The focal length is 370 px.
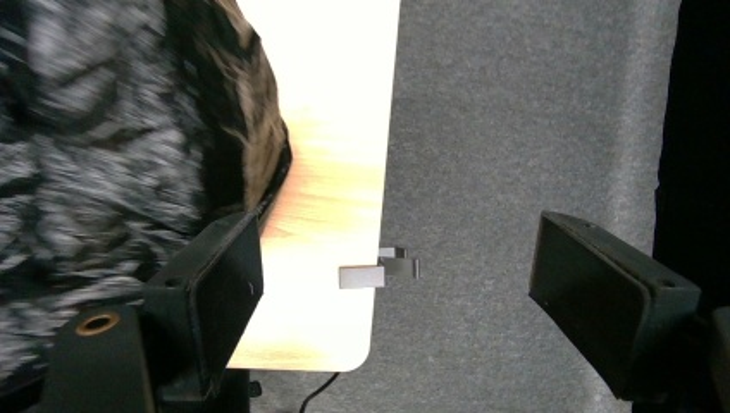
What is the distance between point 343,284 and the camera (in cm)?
35.9

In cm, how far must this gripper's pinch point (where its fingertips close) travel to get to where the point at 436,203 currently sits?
96.6

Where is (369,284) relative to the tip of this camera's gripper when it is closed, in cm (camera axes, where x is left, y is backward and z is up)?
(0.3, -25.0, -6.7)

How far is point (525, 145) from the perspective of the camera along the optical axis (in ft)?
3.541

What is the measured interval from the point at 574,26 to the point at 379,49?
3.335ft

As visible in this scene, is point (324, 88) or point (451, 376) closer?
point (324, 88)

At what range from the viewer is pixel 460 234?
1.070m

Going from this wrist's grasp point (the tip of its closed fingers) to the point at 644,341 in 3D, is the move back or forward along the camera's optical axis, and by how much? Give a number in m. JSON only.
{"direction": "back", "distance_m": 0.045}

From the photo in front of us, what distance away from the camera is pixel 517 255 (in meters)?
1.094

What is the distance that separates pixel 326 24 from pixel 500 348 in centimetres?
105.7

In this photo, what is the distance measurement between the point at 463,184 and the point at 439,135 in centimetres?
15.7

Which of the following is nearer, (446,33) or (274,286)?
(274,286)

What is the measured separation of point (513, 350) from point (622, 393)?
1.178 metres

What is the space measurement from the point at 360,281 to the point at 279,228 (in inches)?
3.64

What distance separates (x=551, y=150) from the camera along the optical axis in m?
1.090

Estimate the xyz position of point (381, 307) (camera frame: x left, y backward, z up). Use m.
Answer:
(-0.050, -1.056, -0.282)

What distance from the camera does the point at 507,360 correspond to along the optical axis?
1.108 meters

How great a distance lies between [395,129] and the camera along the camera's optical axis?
1.033m

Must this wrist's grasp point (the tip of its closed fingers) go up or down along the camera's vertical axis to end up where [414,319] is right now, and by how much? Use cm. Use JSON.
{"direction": "down", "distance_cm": 31.1}

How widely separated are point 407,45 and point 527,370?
39.93 inches

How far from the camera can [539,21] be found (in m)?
1.065

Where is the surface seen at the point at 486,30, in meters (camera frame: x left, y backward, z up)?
(-0.346, -1.047, 0.501)

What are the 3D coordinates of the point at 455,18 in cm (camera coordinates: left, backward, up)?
(-25.6, -103.5, 52.8)

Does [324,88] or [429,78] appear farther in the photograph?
[429,78]

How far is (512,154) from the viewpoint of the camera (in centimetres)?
107.6
